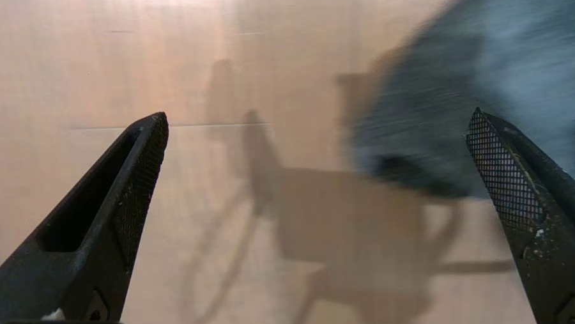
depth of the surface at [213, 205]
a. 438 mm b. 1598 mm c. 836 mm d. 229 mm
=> d
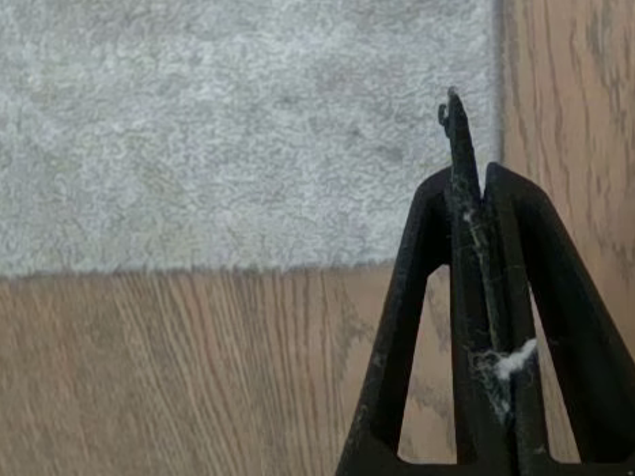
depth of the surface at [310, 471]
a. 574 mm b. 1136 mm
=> a
